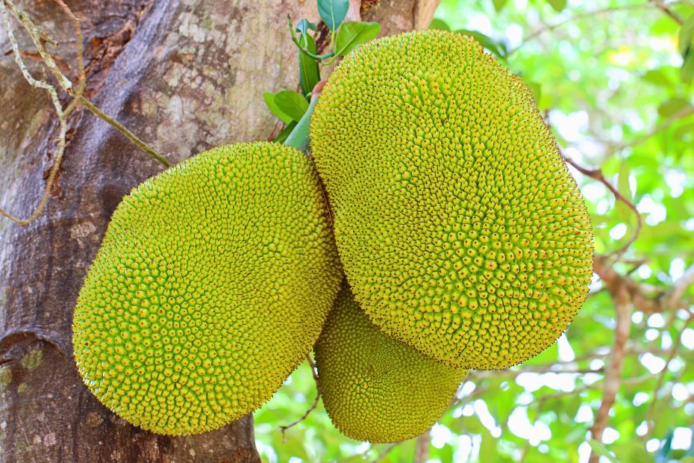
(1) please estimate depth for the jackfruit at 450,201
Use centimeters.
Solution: It's 106.5 cm away.
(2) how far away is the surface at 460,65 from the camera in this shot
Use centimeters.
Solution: It's about 112.0 cm away.
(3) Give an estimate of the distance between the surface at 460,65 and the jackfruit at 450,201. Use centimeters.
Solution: It's about 16.5 cm.
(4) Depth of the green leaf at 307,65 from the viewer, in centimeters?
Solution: Depth: 125.7 cm.
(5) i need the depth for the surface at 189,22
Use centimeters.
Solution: Depth: 128.0 cm.
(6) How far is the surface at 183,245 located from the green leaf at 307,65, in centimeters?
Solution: Roughly 31.2 cm in a straight line.
